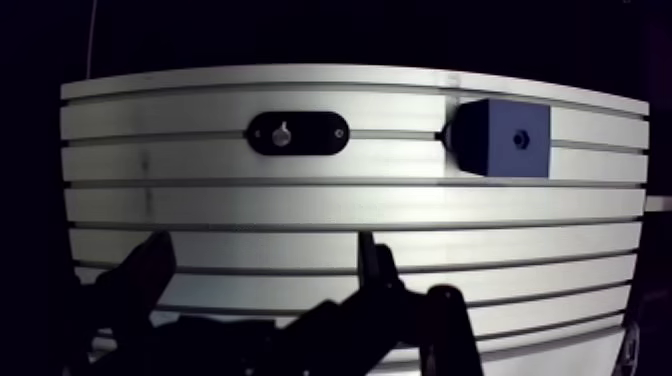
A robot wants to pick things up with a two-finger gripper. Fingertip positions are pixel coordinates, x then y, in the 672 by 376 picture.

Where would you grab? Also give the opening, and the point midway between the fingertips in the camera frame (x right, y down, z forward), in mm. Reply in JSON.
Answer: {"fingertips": [[495, 181], [497, 94]], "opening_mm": 90, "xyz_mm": [170, -62, 365]}

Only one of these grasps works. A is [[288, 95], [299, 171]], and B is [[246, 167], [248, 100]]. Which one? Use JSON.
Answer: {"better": "A", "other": "slips"}

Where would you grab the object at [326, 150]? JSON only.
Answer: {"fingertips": [[297, 165], [298, 102]]}

